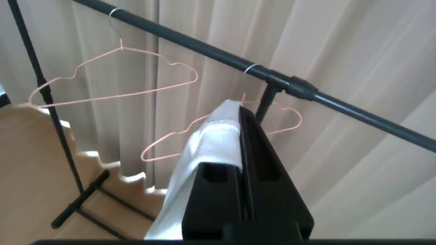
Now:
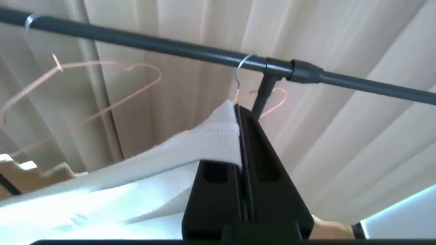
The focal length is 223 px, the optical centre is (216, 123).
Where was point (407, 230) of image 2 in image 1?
out of view
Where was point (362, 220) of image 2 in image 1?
out of view
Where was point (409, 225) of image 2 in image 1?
out of view
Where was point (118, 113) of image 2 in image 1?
[162, 106]
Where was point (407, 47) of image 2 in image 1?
out of view
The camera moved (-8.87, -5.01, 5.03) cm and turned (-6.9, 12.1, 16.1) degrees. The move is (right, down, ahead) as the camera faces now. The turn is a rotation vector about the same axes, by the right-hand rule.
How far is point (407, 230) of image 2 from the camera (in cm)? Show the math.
In image 1: out of view, so can't triangulate
Estimated depth ≈ 109.2 cm
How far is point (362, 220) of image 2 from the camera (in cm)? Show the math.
In image 1: out of view, so can't triangulate
Estimated depth ≈ 137.4 cm
